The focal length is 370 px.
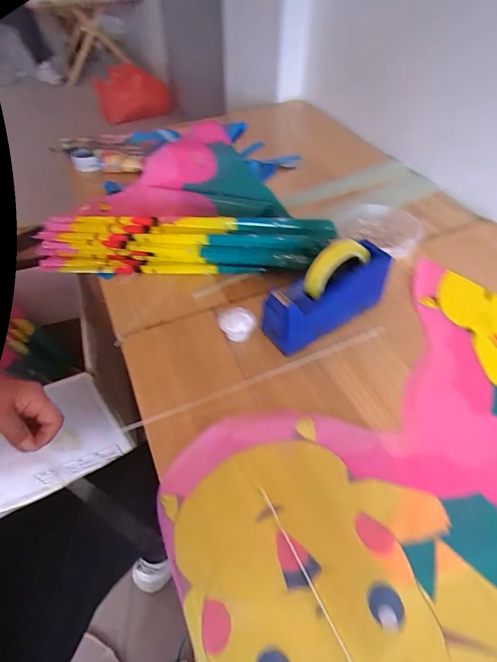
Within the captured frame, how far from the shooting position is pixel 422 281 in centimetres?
69.1

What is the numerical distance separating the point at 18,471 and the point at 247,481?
0.642 m

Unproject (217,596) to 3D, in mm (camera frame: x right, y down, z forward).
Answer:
(-31, 267, 375)

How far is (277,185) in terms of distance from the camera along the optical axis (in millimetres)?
982

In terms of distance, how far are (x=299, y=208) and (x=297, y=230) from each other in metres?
0.218

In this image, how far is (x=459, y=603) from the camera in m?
0.365

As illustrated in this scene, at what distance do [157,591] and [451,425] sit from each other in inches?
26.91

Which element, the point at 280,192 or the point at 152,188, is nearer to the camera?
the point at 152,188

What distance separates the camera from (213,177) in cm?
84.7

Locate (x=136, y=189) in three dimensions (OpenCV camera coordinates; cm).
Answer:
(-25.8, -32.6, 86.1)

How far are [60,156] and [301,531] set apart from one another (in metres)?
2.593

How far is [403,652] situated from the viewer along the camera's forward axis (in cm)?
33.7

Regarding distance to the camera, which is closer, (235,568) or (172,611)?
(235,568)

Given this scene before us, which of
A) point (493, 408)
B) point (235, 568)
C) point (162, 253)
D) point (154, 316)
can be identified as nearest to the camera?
point (235, 568)

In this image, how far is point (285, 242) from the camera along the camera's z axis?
65.0cm

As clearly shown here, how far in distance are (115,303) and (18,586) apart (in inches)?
16.22

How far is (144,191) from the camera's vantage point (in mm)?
852

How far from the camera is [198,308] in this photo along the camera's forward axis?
634 millimetres

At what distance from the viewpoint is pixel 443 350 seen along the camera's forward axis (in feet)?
1.834

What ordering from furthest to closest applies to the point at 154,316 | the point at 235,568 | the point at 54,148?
the point at 54,148 > the point at 154,316 > the point at 235,568

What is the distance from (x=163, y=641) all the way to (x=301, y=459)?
1.924 feet

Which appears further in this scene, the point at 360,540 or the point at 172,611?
the point at 172,611

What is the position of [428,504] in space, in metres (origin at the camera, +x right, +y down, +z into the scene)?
(0.203, 0.196, 0.421)
